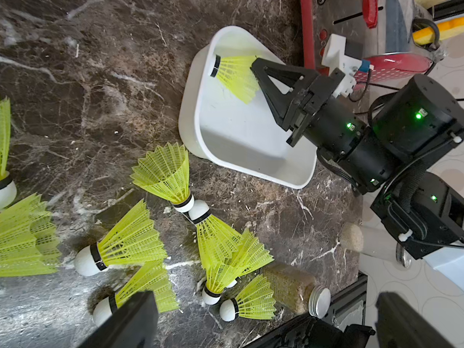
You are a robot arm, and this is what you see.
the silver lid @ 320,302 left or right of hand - right
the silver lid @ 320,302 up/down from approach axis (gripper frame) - 26.2 centimeters down
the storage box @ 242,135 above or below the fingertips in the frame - above
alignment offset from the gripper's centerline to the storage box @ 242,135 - 3.4 centimeters left, then 6.6 centimeters down
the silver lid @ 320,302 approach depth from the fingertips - 18.6 centimeters
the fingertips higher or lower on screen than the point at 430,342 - higher
